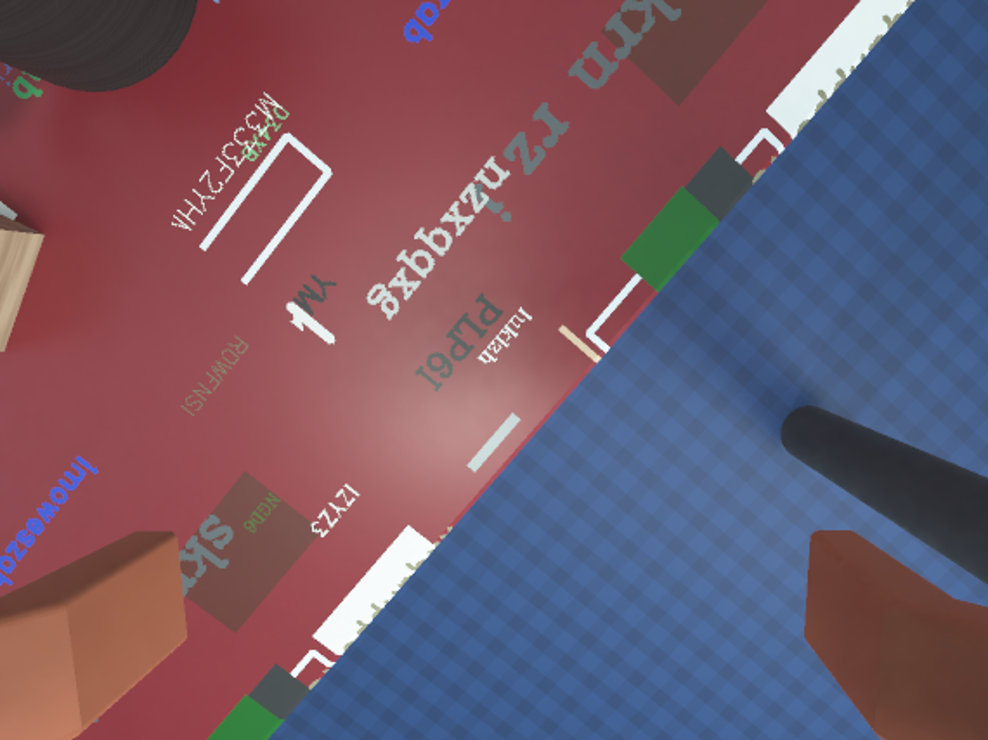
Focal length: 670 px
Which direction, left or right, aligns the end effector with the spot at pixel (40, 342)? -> left
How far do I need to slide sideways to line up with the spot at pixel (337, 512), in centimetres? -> left: 8.0
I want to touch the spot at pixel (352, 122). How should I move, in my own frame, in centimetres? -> left: 6.6; up: 11.3; forward: 15.9
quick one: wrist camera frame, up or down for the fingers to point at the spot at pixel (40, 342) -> up
